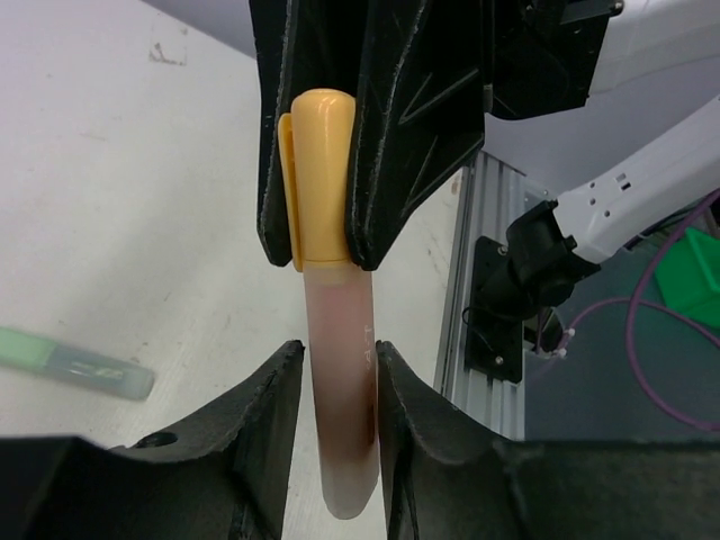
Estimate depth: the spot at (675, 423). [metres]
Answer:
0.569 metres
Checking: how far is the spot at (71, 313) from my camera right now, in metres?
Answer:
0.353 metres
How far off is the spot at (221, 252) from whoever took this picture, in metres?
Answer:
0.438 metres
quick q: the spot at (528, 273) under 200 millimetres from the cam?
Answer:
no
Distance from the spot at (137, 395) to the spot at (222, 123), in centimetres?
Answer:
34.0 centimetres
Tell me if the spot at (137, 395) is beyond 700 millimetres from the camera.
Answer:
no
